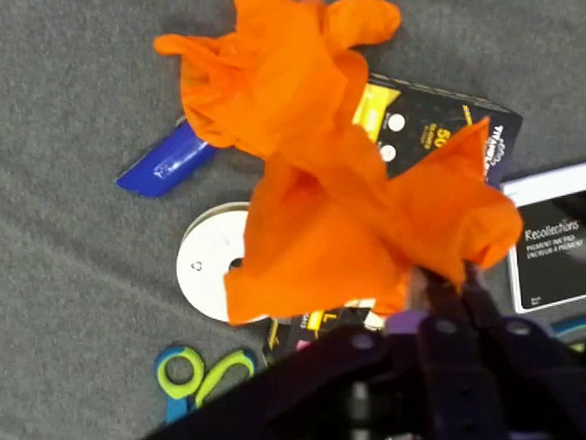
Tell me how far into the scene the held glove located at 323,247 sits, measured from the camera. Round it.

16 centimetres

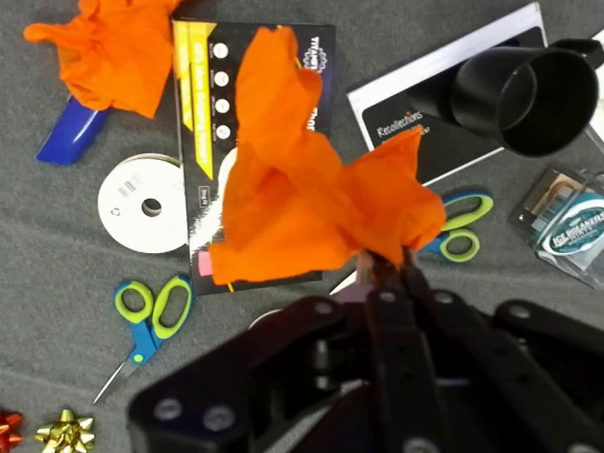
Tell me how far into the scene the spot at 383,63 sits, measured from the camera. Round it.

45 centimetres

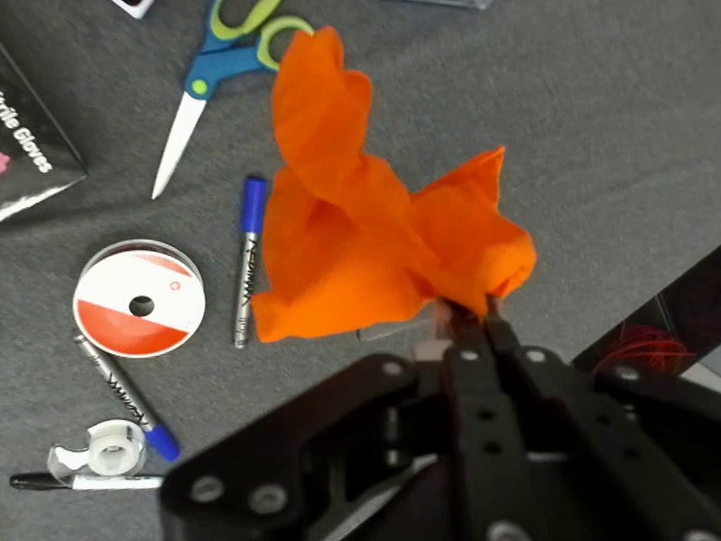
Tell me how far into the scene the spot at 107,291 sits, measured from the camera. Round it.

44 centimetres

